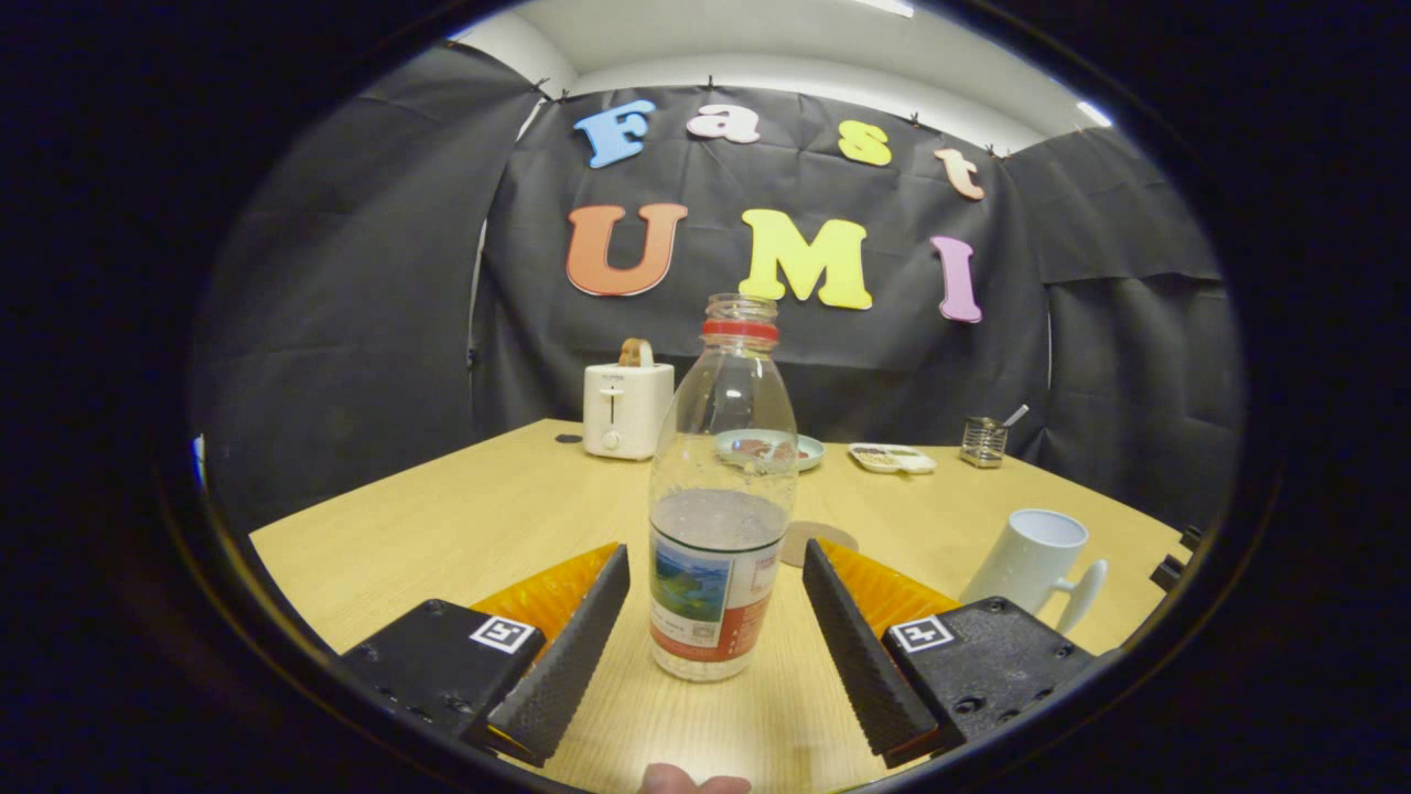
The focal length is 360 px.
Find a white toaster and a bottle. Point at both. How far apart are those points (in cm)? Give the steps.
White toaster: at (624, 389), depth ≈ 53.1 cm
Bottle: at (722, 486), depth ≈ 13.1 cm
Difference across the image ≈ 15.6 cm
Depth difference = 53.1 - 13.1 = 40.0 cm
Straight-line distance = √(difference across the image² + depth difference²) = √(15.6² + 40.0²) = 42.9 cm
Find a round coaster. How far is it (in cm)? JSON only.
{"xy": [800, 530], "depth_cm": 35.6}
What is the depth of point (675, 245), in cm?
80.1
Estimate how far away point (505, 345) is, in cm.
82.1
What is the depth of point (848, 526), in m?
0.367
